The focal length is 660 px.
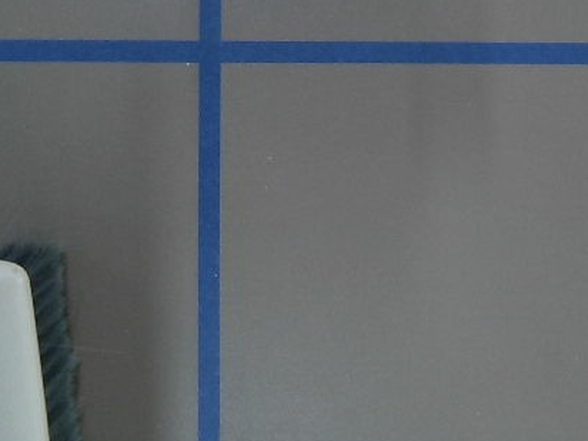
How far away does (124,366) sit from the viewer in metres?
0.30

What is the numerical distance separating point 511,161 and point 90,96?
0.20 meters

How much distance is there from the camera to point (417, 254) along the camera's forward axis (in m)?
0.31

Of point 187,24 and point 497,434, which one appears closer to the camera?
point 187,24

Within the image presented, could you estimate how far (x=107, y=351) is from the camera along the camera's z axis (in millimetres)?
304

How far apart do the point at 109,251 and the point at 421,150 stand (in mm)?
150

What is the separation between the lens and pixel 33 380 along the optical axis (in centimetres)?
25.5

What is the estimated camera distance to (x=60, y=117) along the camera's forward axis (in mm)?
295

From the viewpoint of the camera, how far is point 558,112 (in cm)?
30.4

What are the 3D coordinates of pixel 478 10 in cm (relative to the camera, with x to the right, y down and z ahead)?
(8.5, -9.6, 29.8)

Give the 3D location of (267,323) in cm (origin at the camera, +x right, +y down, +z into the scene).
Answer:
(-1.2, 4.7, 30.6)

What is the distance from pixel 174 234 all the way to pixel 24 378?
3.41 inches

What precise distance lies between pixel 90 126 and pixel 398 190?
0.470ft

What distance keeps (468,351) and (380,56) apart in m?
0.14

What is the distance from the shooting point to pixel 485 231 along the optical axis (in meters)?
0.31

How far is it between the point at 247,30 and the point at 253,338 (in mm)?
141

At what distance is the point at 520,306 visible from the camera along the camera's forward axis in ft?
1.02

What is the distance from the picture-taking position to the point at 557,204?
30.7cm

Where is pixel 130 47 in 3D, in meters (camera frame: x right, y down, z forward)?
(-0.074, -0.078, 0.293)
